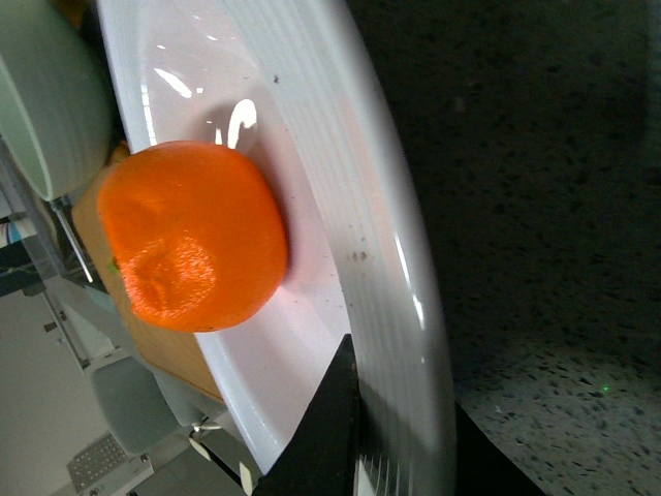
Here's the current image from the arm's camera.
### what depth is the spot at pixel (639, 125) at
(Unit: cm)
Estimated at 7.8 centimetres.

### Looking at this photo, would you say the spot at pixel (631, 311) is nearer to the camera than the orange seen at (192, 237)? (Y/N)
Y.

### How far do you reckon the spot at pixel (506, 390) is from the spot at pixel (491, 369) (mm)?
~8 millimetres

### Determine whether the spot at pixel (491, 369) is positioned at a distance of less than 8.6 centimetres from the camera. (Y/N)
N.

